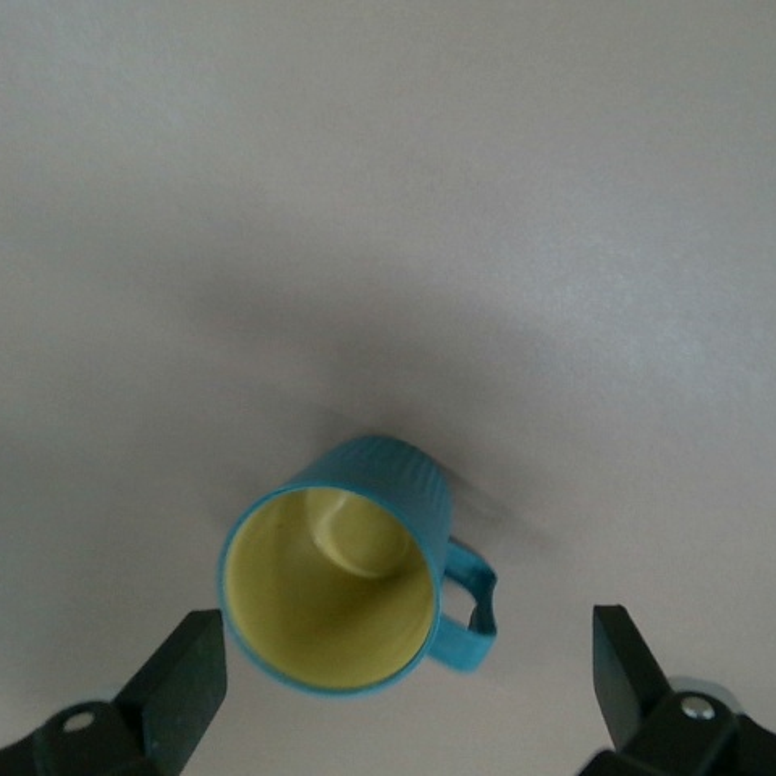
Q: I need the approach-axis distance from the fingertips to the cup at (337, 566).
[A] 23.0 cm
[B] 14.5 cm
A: B
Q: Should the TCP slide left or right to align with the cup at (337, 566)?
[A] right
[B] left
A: B
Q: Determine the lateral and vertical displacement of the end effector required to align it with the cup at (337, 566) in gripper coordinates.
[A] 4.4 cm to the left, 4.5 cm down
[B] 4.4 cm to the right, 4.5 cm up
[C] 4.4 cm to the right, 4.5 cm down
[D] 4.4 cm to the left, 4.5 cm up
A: A
